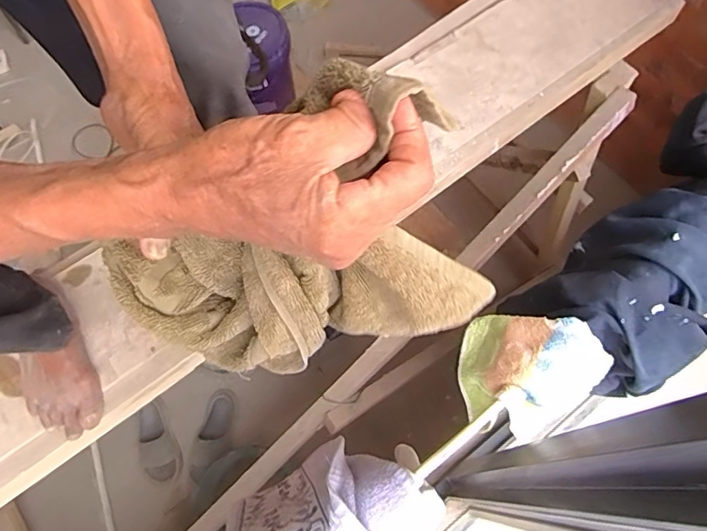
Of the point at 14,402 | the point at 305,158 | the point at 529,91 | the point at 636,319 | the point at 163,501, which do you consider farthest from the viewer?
the point at 163,501

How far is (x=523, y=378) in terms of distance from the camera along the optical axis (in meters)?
0.494

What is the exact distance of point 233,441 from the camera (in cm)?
157.3

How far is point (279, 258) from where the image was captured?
0.347 metres

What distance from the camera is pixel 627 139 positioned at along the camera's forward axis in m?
1.866

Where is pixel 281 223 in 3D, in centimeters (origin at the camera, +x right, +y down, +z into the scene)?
(-3.1, -1.8, 22.1)

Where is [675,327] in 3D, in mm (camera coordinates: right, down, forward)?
(318, 62, 500)

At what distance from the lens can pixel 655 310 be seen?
508mm

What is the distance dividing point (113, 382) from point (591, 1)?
3.559 ft

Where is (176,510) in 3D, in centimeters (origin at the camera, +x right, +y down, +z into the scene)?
(-52.7, 72.9, 153.5)

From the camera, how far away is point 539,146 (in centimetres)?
124.0

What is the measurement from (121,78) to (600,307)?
18.76 inches

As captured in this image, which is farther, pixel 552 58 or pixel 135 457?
pixel 135 457

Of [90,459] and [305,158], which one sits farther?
[90,459]

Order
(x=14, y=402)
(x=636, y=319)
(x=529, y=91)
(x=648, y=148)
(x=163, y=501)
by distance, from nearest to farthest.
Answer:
(x=636, y=319) < (x=14, y=402) < (x=529, y=91) < (x=163, y=501) < (x=648, y=148)

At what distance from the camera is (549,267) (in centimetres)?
158.5

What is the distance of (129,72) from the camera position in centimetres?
32.7

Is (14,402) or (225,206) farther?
(14,402)

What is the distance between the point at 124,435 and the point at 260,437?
0.455 metres

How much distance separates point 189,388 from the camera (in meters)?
1.659

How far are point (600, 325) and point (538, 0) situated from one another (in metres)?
0.759

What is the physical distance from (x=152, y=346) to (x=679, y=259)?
2.268 ft

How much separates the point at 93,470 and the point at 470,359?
4.903 ft
